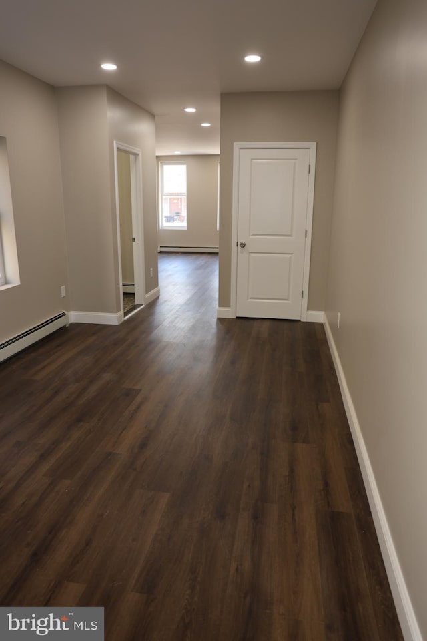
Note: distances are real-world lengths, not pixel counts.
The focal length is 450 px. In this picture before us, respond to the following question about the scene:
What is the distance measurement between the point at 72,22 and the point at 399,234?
2.69m

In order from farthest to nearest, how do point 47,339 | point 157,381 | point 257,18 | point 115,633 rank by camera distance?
point 47,339 > point 157,381 > point 257,18 > point 115,633

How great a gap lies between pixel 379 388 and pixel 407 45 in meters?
1.53

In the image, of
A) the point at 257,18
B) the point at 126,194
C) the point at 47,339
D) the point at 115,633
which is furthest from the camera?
the point at 126,194

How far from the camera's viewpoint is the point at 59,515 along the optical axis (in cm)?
216

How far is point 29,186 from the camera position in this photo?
4.48 metres

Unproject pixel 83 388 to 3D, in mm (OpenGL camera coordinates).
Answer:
(-1035, -540, -3629)

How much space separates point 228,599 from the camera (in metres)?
1.72

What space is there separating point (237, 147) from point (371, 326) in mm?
3417

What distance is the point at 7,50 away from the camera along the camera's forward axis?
366 centimetres

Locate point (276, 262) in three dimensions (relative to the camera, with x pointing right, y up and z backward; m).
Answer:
(0.76, 0.69, -5.48)

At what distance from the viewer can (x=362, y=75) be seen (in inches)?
128

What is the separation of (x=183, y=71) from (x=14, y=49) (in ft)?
4.72

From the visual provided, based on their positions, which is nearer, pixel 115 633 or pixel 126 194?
pixel 115 633

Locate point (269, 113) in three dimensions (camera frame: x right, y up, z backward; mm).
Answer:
(619, 2293, -5051)

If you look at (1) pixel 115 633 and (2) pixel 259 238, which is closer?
(1) pixel 115 633

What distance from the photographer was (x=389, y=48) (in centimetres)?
232

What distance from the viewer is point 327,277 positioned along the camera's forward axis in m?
5.30

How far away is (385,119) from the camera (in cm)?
237

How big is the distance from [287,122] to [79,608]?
16.0 feet

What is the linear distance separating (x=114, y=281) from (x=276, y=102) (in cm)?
269

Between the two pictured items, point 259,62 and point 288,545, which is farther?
point 259,62

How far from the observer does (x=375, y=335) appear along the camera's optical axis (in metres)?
2.36
